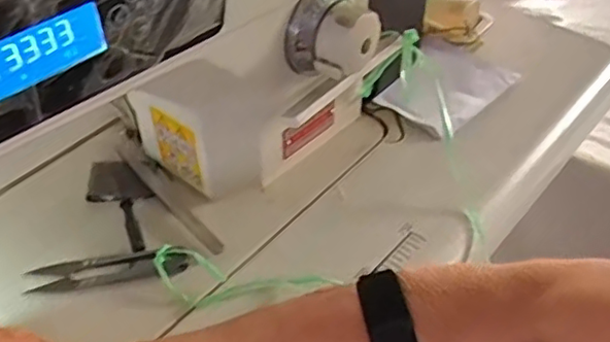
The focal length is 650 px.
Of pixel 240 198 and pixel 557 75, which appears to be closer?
pixel 240 198

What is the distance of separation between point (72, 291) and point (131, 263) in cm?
3.8

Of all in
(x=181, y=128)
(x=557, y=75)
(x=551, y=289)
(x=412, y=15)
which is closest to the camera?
(x=551, y=289)

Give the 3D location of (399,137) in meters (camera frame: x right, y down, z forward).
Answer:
(0.071, -0.025, 0.488)

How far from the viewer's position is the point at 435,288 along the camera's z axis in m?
0.312

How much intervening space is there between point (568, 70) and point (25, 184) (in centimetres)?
46.9

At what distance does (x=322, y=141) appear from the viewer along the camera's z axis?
48.8cm

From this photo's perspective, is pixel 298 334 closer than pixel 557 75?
Yes

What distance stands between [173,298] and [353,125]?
0.658 ft

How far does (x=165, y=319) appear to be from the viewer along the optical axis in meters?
0.382

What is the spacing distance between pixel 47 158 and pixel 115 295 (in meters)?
0.150

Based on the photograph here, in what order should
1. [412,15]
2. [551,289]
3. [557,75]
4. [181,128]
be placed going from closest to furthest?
[551,289]
[181,128]
[412,15]
[557,75]

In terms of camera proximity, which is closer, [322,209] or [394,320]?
[394,320]

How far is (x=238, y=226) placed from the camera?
1.414 ft

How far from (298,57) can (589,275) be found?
21.1 cm

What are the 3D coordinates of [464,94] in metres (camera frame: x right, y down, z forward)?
(0.126, -0.061, 0.515)

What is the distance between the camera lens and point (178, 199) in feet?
1.466

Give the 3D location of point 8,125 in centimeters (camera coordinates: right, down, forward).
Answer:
(-12.6, -2.0, 27.8)

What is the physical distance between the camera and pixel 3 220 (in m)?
0.440

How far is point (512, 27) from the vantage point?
23.43 inches

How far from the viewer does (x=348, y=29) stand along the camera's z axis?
38.8 centimetres

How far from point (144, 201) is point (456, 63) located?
275mm

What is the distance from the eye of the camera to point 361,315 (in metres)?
0.311
